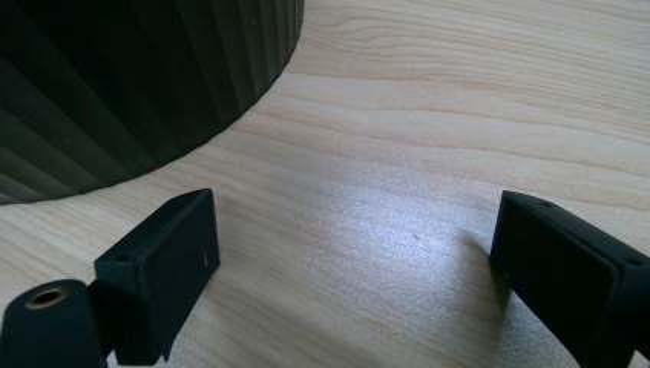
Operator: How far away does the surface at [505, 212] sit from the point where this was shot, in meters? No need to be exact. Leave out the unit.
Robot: 0.08
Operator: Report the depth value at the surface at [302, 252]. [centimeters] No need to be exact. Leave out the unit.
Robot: 10
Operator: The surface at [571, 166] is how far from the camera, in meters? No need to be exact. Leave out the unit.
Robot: 0.12
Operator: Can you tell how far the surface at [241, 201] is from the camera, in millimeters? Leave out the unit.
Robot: 108
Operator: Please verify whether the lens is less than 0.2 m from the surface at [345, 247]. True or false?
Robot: true
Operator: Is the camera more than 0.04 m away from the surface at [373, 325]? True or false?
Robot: true
